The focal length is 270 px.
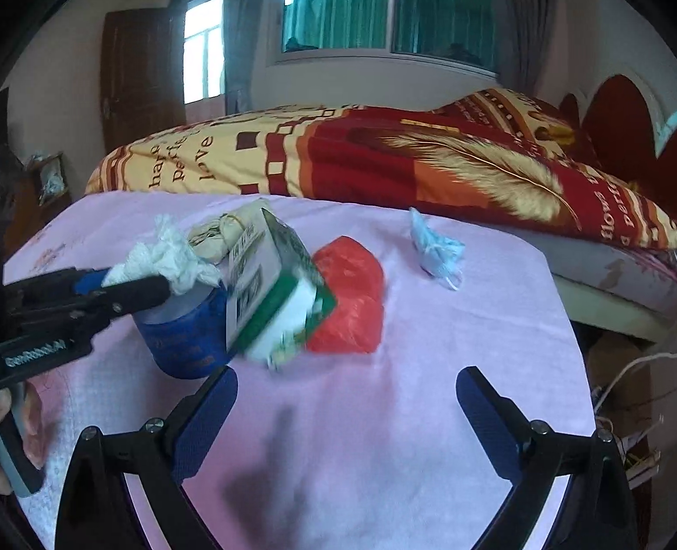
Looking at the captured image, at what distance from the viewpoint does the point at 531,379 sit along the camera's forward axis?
14.6cm

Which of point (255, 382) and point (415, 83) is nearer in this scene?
point (255, 382)

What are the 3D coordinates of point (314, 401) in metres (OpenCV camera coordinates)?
(-0.015, 0.074, 0.146)

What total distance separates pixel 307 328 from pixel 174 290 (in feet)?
0.270

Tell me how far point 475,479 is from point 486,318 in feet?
0.435

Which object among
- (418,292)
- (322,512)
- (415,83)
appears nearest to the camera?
(322,512)

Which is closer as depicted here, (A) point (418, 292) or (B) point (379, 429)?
(B) point (379, 429)

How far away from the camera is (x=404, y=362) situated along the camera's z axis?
6.63 inches

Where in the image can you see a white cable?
[628, 366]

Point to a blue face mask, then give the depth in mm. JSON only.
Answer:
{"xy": [435, 252], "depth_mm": 230}

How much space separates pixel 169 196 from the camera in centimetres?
44.8

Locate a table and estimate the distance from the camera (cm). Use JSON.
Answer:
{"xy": [431, 384], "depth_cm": 15.4}

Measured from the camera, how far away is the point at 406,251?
0.907 ft

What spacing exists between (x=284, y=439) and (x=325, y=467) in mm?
28

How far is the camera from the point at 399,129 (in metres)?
0.425

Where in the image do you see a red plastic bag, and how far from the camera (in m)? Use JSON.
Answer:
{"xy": [352, 296], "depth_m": 0.160}

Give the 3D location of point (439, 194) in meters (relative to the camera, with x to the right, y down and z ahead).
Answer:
(0.141, -0.115, 0.351)

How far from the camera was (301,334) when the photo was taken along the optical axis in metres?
0.134

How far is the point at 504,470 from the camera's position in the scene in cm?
5.6

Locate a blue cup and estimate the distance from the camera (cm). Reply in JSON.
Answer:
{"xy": [187, 331], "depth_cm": 13.3}

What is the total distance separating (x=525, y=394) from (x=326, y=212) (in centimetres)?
30.7

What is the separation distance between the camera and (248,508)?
0.300ft
